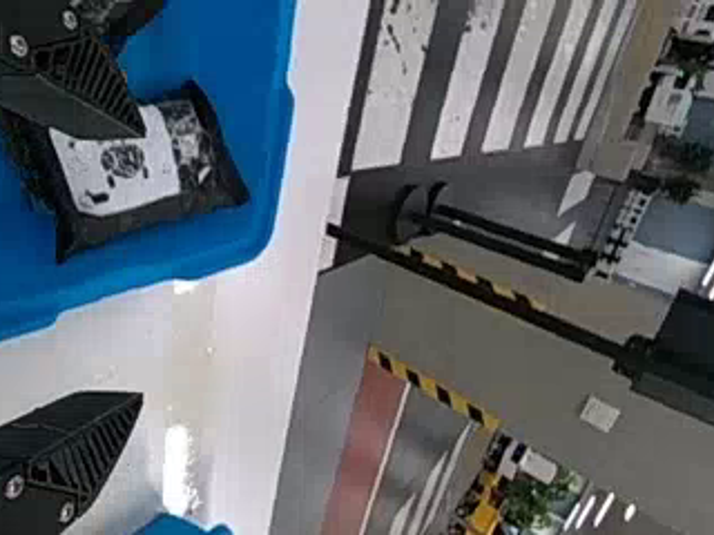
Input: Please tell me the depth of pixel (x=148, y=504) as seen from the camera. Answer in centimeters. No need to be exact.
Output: It's roughly 48 cm from the lens.
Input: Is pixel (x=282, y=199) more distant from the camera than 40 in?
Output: No.
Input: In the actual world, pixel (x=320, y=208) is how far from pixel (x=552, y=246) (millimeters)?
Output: Somewhere around 2041 mm.
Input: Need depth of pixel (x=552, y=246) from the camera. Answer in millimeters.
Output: Roughly 2338 mm from the viewpoint.
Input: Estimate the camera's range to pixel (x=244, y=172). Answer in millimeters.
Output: That's 336 mm.
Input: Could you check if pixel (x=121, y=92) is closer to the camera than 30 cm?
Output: Yes.
